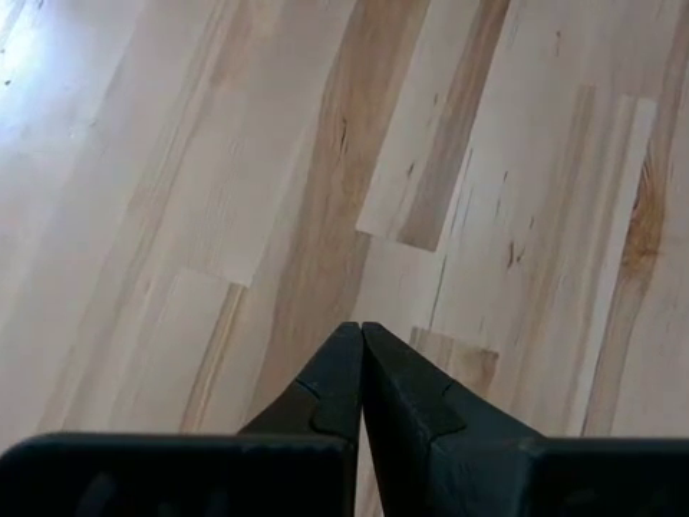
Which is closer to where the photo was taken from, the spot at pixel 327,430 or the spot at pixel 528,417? the spot at pixel 327,430
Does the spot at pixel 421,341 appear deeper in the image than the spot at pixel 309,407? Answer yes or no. yes
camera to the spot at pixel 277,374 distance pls 24.0 centimeters
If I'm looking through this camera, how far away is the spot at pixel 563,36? 26.7 centimeters
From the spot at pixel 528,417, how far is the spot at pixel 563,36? 20.8 centimeters
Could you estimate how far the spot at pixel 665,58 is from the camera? 25.8 centimeters
